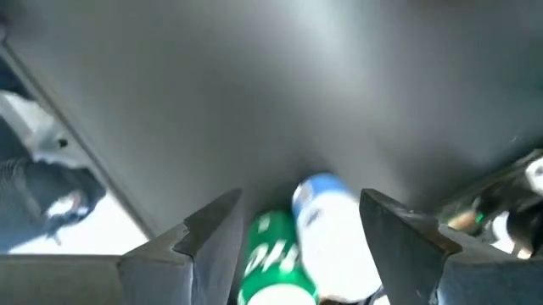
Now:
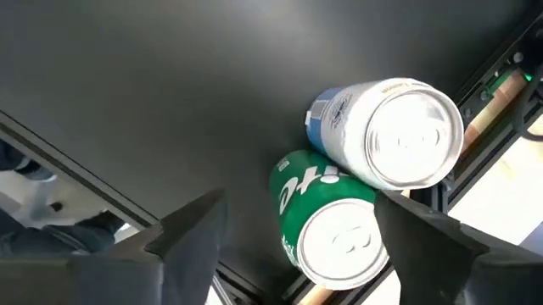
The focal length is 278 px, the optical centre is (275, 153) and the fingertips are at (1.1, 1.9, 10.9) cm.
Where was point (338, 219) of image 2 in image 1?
[282, 298]
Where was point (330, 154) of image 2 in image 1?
[298, 239]
